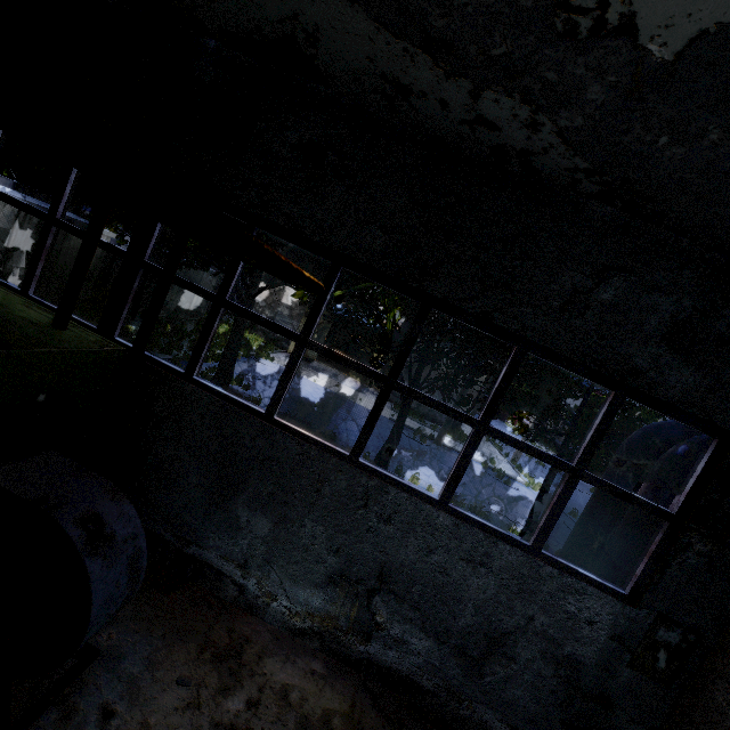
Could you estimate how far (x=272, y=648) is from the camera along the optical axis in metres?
4.85

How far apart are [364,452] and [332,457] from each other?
9.56m

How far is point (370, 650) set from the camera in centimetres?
503

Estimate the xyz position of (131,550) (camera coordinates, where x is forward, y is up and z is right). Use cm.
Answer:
(341, -173, -218)

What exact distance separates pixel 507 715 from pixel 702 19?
7.27 m

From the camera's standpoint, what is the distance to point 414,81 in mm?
3824

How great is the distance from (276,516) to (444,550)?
2.32 m

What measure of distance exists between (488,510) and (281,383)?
1230 cm

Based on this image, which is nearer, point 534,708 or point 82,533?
point 82,533

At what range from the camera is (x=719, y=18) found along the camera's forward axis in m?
2.16

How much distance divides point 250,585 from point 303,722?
5.47 feet

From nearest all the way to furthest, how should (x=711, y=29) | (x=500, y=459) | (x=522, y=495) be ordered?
(x=711, y=29) → (x=522, y=495) → (x=500, y=459)

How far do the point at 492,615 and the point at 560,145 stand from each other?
5.67 meters

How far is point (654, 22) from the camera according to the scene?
2.32 meters

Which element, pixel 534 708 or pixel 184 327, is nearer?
pixel 534 708

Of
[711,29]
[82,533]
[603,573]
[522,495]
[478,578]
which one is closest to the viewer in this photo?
[711,29]

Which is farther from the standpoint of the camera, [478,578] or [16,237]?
[16,237]

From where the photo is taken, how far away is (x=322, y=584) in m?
5.05

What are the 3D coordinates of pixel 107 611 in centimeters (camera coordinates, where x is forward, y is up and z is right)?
(320, -217, -226)

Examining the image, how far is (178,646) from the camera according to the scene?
14.3 ft

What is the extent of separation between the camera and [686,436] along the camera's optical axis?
6.12m

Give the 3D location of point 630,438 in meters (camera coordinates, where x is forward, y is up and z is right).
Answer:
(6.47, -1.30, 4.70)

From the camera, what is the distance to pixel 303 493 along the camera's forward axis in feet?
16.4
